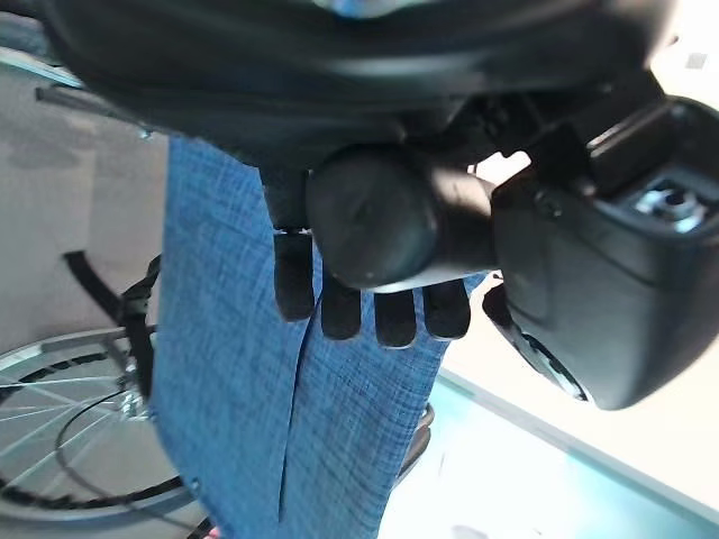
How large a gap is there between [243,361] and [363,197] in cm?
30.3

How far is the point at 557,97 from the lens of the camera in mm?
51

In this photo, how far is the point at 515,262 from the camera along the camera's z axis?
0.221 ft

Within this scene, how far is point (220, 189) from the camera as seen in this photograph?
0.324 metres

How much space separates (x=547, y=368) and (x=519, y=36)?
68 mm

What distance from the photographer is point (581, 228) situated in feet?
0.170

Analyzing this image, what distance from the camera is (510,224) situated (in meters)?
0.063

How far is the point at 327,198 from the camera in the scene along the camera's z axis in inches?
2.75

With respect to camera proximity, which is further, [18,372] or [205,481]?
[18,372]

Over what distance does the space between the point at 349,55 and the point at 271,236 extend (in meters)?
0.262

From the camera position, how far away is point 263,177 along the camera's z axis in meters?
0.106

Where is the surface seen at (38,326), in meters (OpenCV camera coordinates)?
(-0.655, 0.097, 0.659)

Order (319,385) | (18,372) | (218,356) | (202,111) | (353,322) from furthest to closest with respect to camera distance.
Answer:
1. (18,372)
2. (218,356)
3. (319,385)
4. (353,322)
5. (202,111)

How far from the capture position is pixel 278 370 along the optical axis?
0.974 ft

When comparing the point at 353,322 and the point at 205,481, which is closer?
the point at 353,322

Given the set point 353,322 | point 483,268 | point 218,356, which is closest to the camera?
point 483,268

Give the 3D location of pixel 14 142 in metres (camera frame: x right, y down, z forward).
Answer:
(-0.588, -0.219, 0.547)

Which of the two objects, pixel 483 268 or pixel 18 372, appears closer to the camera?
pixel 483 268

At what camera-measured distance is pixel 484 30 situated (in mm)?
41

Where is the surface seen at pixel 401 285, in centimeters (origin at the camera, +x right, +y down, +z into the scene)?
(0.5, 0.2, 7.0)

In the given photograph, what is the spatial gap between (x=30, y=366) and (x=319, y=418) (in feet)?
2.336

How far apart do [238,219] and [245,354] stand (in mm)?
126

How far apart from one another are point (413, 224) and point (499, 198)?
1.9 cm
